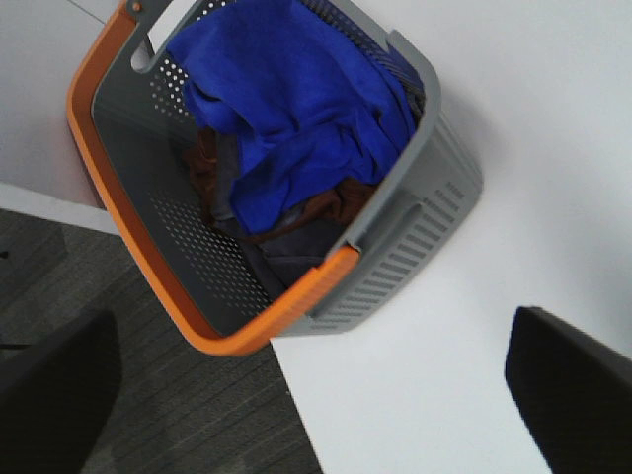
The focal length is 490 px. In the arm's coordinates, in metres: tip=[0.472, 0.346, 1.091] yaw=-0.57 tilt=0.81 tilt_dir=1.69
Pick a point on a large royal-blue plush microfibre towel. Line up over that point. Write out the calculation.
Large royal-blue plush microfibre towel: at (297, 109)
Spot straight below the gripper: (542, 339)
Offset right in the picture ≈ -0.205 m
Offset up in the picture ≈ 0.232 m
Picture right, in the arm's axes = (cos(yaw), sin(yaw)) = (cos(-0.57), sin(-0.57)) = (0.842, -0.540)
Picture up, in the arm's axes = (-sin(yaw), cos(yaw)) = (0.540, 0.842)
Move = offset right × picture right + offset up × picture up = -0.205 × (0.842, -0.540) + 0.232 × (0.540, 0.842) = (-0.047, 0.306) m
New position = tip + move = (0.472, 0.346) + (-0.047, 0.306) = (0.425, 0.652) m
Length of the move = √((-0.047)² + 0.306²) = 0.310 m
Lined up before moving (within 0.02 m)? 0.310 ≥ 0.02, so no
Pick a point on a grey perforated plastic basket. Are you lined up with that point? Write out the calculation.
Grey perforated plastic basket: at (415, 257)
Spot straight below the gripper: (542, 339)
Offset right in the picture ≈ -0.088 m
Offset up in the picture ≈ 0.068 m
Picture right, in the arm's axes = (cos(yaw), sin(yaw)) = (cos(-0.57), sin(-0.57)) = (0.842, -0.540)
Picture up, in the arm's axes = (-sin(yaw), cos(yaw)) = (0.540, 0.842)
Move = offset right × picture right + offset up × picture up = -0.088 × (0.842, -0.540) + 0.068 × (0.540, 0.842) = (-0.037, 0.105) m
New position = tip + move = (0.472, 0.346) + (-0.037, 0.105) = (0.435, 0.451) m
Length of the move = √((-0.037)² + 0.105²) = 0.111 m
Lined up (within 0.02 m)? 0.111 ≥ 0.02, so no
